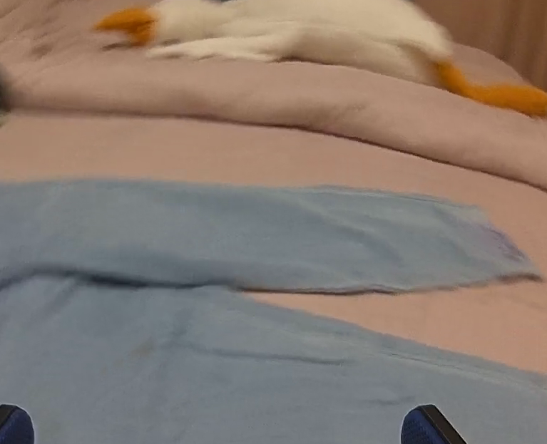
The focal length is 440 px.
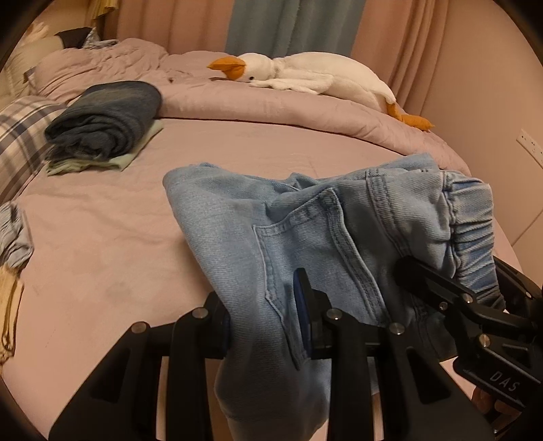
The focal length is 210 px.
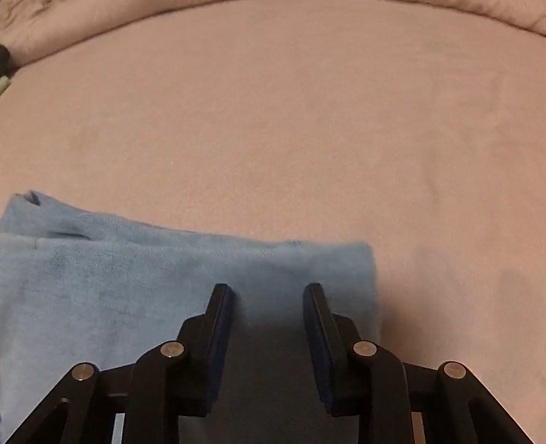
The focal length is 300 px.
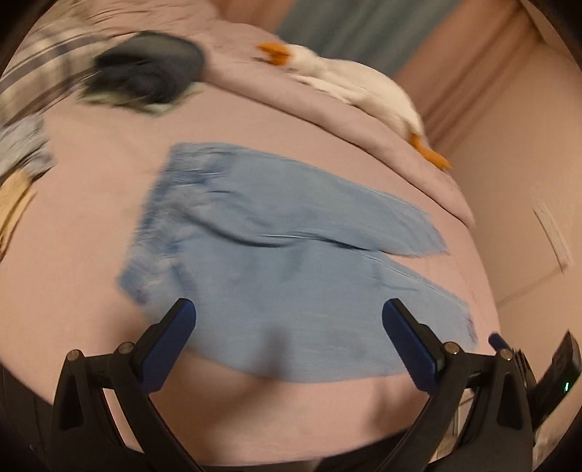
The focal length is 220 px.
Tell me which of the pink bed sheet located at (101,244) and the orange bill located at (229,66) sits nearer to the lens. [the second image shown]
pink bed sheet
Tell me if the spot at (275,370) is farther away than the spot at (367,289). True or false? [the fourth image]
False.
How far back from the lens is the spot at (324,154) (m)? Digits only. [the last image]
0.483
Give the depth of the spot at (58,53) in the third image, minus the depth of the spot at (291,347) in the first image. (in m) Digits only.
0.096
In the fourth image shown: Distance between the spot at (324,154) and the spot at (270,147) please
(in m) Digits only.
0.150
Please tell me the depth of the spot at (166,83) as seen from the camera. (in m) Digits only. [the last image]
0.252
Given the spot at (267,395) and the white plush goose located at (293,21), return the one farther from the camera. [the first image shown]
white plush goose located at (293,21)
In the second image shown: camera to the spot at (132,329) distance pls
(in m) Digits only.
0.063
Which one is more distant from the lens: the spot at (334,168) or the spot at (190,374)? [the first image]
spot at (334,168)
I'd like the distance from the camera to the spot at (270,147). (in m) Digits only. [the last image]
0.389
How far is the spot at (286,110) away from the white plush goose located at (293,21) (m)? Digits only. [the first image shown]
0.213
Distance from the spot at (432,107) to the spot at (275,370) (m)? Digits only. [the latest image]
1.581
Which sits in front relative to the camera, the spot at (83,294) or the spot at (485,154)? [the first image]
spot at (83,294)
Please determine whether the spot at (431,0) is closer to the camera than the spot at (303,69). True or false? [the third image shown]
False.
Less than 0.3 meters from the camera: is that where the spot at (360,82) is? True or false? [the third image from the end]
False.
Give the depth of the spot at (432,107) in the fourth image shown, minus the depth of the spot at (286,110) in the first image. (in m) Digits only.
0.492
